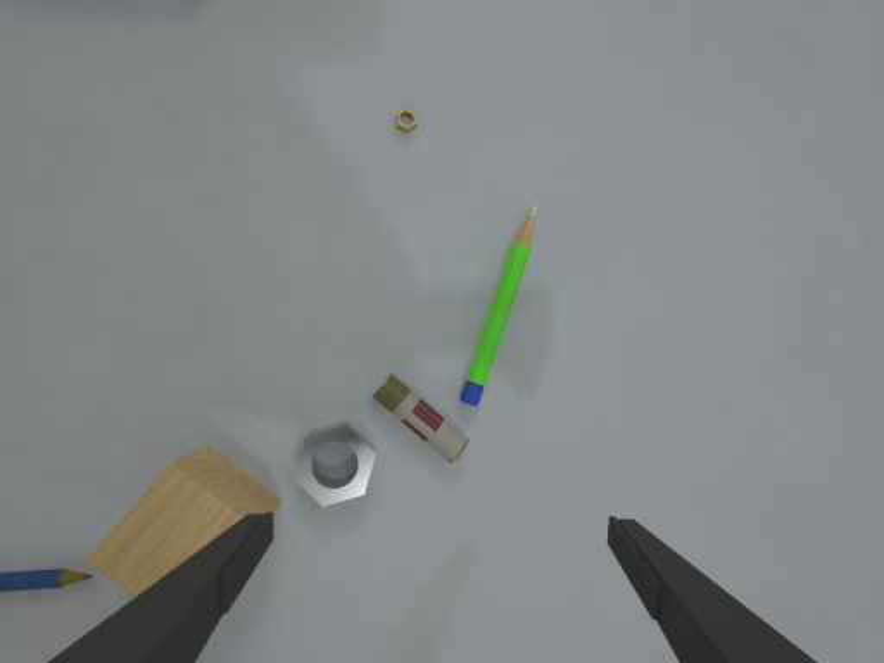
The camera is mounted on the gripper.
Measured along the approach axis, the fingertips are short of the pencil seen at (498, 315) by 9 cm.
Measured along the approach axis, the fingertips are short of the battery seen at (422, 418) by 7 cm.
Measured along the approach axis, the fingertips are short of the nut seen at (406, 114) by 11 cm.
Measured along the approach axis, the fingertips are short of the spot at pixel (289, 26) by 11 cm.
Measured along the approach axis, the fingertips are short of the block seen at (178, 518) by 2 cm.
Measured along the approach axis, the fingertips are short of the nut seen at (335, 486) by 6 cm.
